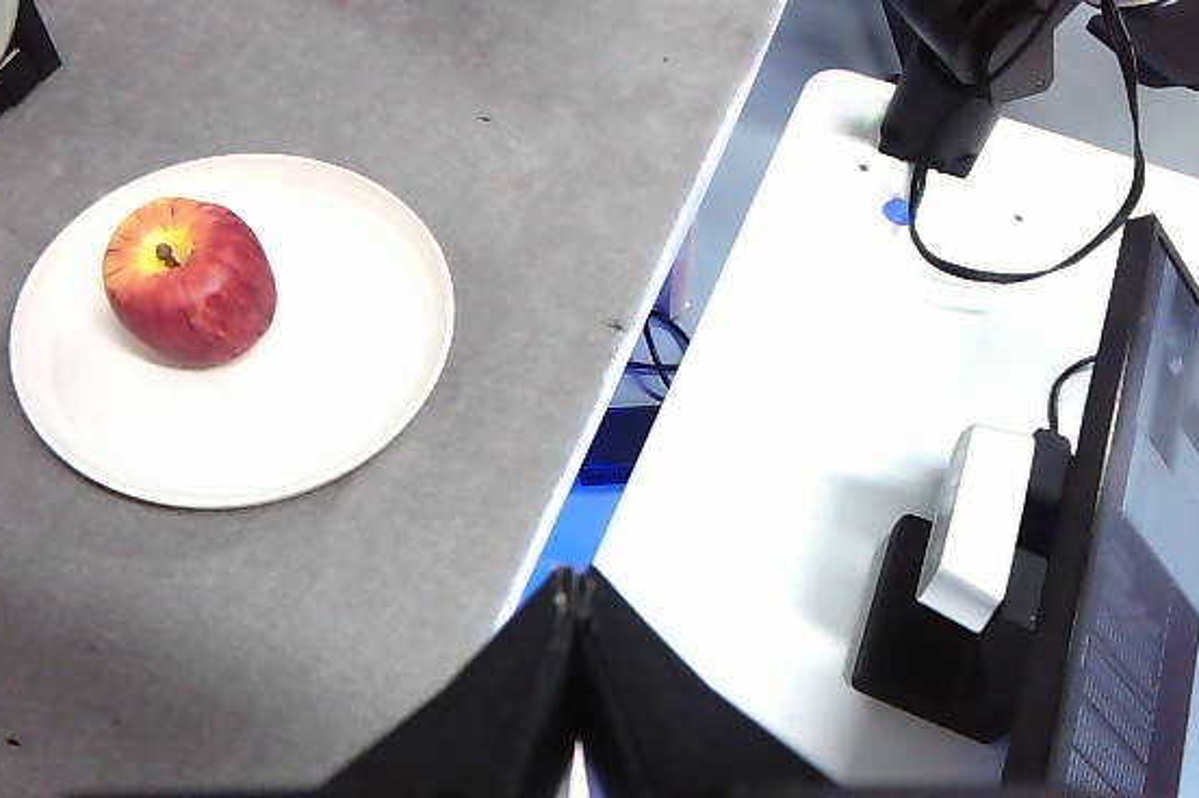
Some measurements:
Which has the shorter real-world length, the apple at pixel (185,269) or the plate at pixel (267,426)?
the apple
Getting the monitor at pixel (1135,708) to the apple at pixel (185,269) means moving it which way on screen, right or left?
left
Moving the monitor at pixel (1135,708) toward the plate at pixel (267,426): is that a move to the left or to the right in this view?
left
